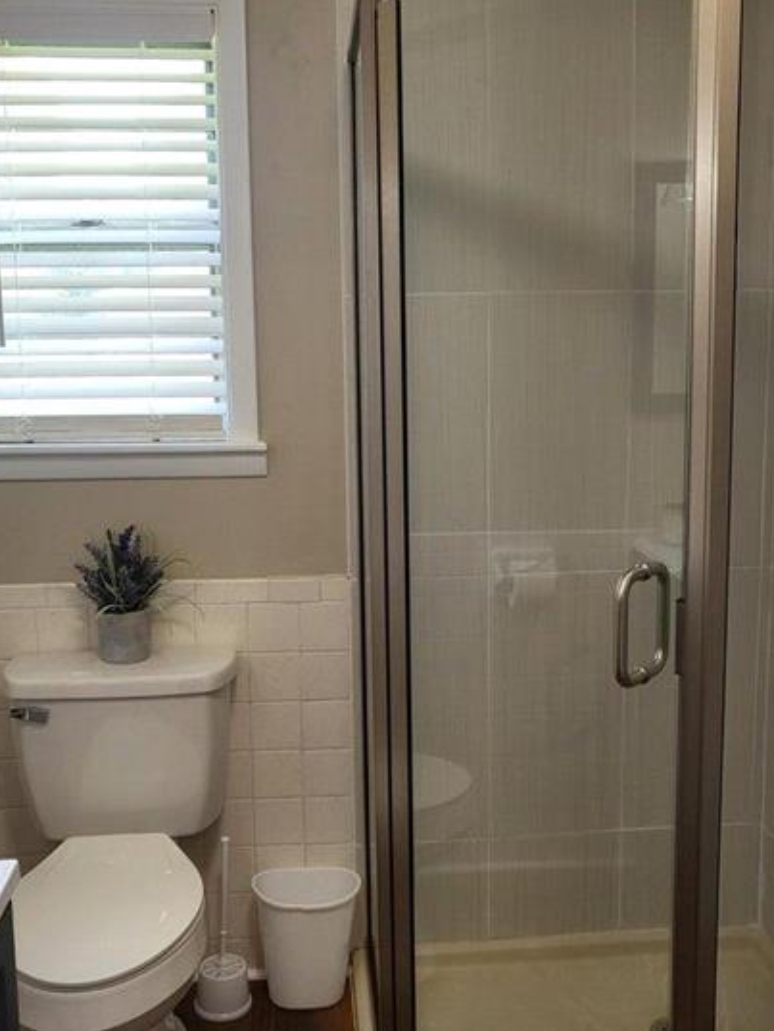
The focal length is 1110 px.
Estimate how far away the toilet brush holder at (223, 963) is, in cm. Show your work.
Opposite edges: (223, 836), (222, 1023)
True size ≈ 39.7 cm
Size in the image = sqrt((223 - 222)^2 + (1023 - 836)^2) = 187 px
Distance = focal length * true size / size in the image = 1110 * 39.7 / 187 = 235.7 cm
